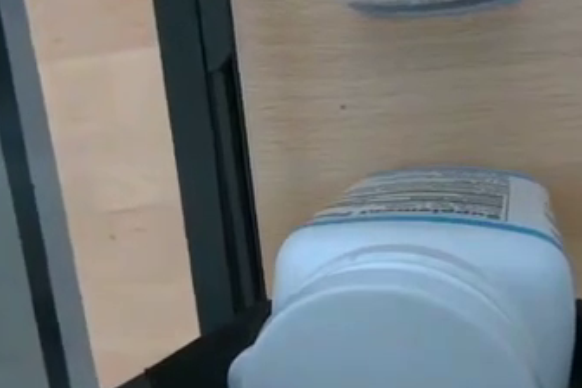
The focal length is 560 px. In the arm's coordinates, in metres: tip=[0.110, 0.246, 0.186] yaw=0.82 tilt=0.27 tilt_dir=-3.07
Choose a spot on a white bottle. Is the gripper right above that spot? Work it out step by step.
White bottle: pixel (397, 381)
Going straight down, the gripper lands at: (425, 321)
Error right in the picture ≈ 0.001 m
Error up in the picture ≈ 0.006 m (measured in the arm's xy plane; from this camera angle, the point appears below the landing spot)
Picture right, in the arm's axes = (cos(yaw), sin(yaw)) = (cos(0.82), sin(0.82)) = (0.682, 0.731)
Picture up, in the arm's axes = (-sin(yaw), cos(yaw)) = (-0.731, 0.682)
Move = error right * picture right + error up * picture up = 0.001 * (0.682, 0.731) + 0.006 * (-0.731, 0.682) = (-0.004, 0.005) m
Goal = tip + move = (0.110, 0.246) + (-0.004, 0.005) = (0.106, 0.251) m
Distance to move = sqrt((-0.004)^2 + 0.005^2) = 0.006 m
Lined up (within 0.02 m)? 0.006 < 0.02, so yes
